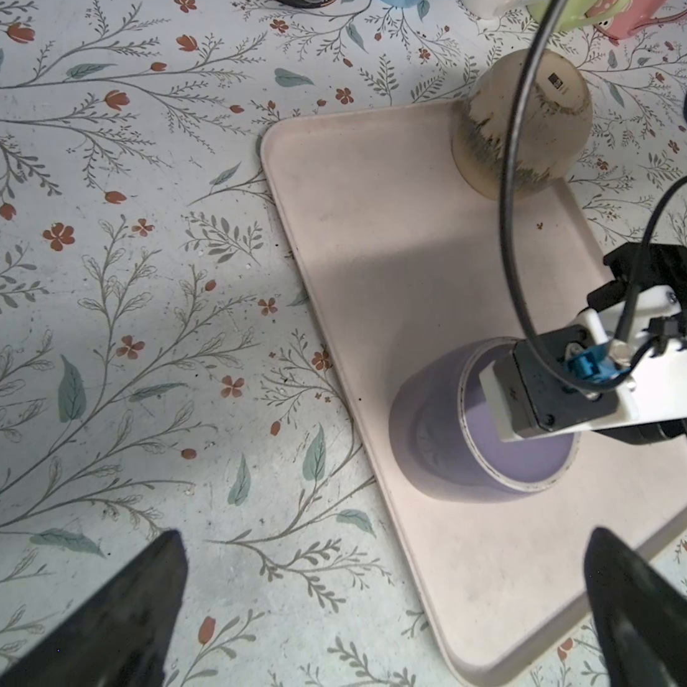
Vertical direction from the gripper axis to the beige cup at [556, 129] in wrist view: up
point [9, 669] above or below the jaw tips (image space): below
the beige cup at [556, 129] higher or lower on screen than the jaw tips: higher
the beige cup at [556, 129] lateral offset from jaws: right: 12.6 centimetres
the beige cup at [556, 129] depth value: 30.6 centimetres
